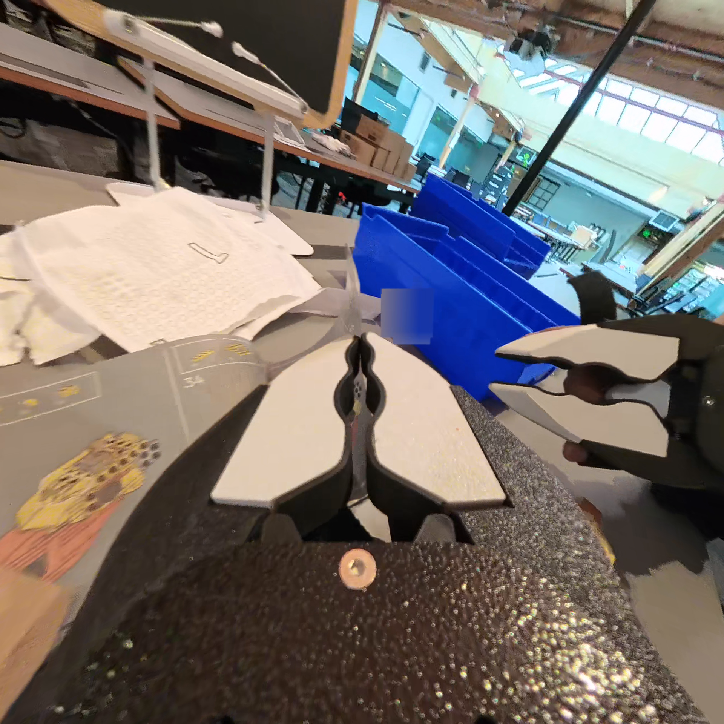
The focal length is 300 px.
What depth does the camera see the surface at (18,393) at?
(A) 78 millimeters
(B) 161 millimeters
(B)
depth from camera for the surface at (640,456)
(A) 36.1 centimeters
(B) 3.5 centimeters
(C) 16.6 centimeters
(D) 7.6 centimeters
(C)
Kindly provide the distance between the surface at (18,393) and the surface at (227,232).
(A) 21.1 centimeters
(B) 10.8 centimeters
(A)
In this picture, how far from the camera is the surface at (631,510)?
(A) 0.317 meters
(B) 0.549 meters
(A)
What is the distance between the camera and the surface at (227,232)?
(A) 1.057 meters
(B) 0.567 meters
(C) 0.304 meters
(C)
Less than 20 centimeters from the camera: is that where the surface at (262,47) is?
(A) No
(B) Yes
(A)
